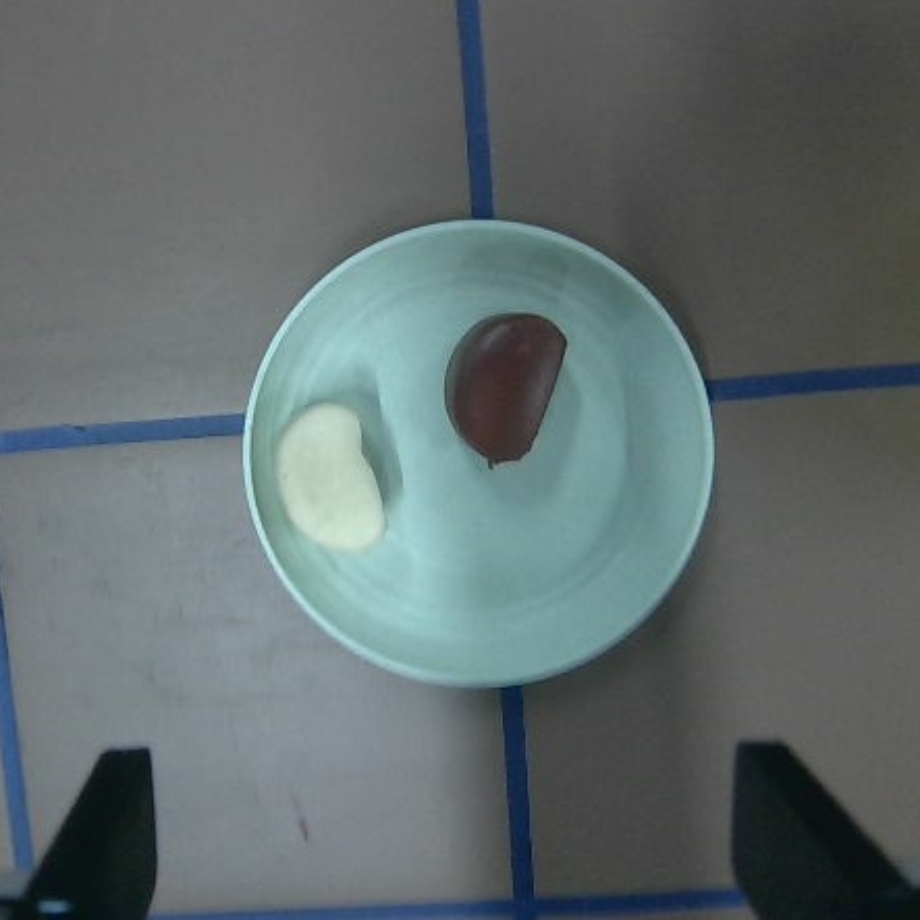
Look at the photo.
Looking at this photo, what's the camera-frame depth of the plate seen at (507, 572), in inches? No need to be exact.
Along the camera's viewing axis, the plate seen at (507, 572) is 17 in out.
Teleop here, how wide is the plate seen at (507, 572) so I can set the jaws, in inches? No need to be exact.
Width-wise, the plate seen at (507, 572) comes in at 8 in.
